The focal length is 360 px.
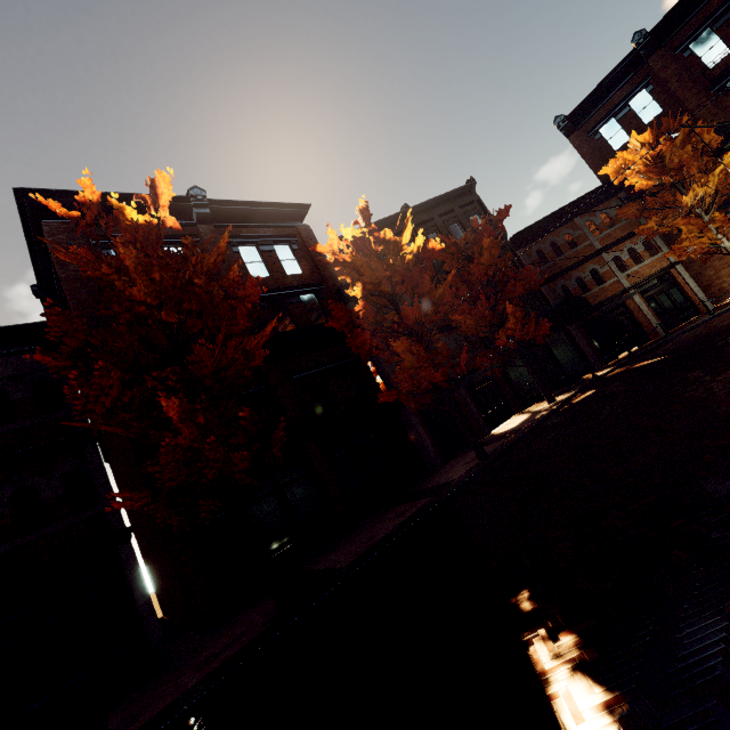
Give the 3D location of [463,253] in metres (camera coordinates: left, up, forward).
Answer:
(-4.90, 5.52, 18.12)

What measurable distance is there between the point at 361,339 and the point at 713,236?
61.6 feet

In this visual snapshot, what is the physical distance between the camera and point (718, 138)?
1728 cm

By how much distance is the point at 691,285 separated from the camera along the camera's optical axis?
2138cm

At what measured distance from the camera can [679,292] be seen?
21844 mm

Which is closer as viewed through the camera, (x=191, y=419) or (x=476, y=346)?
(x=191, y=419)

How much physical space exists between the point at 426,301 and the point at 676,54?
22.4m

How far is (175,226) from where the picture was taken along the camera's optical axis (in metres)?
7.98

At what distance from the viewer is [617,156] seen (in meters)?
21.1

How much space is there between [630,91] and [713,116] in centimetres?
468

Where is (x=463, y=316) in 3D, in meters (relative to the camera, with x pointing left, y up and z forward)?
(-4.77, 2.34, 17.64)

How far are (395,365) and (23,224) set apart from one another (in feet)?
50.0

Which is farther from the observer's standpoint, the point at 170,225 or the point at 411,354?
the point at 411,354

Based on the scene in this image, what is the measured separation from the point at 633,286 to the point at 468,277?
11.6 metres

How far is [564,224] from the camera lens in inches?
912

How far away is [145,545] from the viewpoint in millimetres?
15969

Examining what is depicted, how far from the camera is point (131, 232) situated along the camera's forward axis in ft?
26.1

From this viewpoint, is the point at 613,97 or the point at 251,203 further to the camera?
the point at 613,97

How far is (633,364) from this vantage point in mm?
17469

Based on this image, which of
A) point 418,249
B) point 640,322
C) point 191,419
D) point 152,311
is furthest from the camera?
point 640,322

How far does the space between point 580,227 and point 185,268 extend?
77.3 ft

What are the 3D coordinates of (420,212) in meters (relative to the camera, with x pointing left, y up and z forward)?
(-3.56, 9.80, 23.48)

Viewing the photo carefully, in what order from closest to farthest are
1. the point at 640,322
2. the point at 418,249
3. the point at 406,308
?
the point at 406,308 → the point at 418,249 → the point at 640,322
